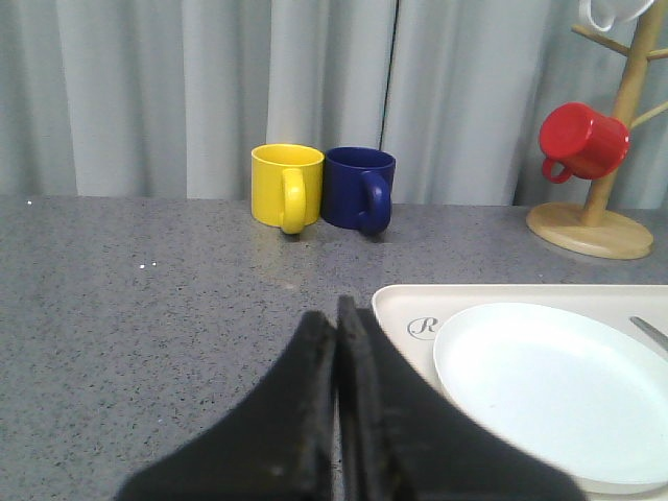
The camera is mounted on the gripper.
Tell me the distance between the point at (174, 405) and the point at (110, 219). (in millimeters)
334 millimeters.
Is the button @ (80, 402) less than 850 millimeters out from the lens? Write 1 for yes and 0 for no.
This photo doesn't show any button.
does the camera sit more than 100 millimeters from the point at (301, 432)
Write 1 for yes and 0 for no.
0
